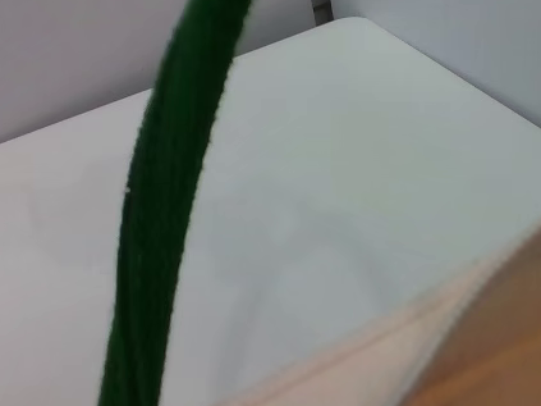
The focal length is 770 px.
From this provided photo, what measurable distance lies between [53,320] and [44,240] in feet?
0.293

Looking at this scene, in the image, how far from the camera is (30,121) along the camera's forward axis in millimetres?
694

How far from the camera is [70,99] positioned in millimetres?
701

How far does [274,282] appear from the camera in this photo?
46.3 cm

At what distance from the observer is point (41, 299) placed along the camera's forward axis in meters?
0.503

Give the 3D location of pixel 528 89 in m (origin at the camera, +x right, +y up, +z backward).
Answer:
(0.181, 0.080, -0.534)

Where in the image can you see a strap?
[173,185]

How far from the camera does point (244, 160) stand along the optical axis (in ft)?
1.894

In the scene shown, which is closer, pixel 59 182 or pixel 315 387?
pixel 315 387

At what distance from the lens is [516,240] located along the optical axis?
44.1 centimetres

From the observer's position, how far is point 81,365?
0.446 m

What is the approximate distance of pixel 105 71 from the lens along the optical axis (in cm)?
70.3

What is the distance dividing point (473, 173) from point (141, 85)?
0.349 metres

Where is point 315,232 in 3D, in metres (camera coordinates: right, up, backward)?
(0.028, -0.019, -0.492)

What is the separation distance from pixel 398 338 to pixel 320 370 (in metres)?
0.044

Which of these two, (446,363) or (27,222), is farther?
(27,222)

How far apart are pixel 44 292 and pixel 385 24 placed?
37.8 cm

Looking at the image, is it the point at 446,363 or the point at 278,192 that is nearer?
the point at 446,363
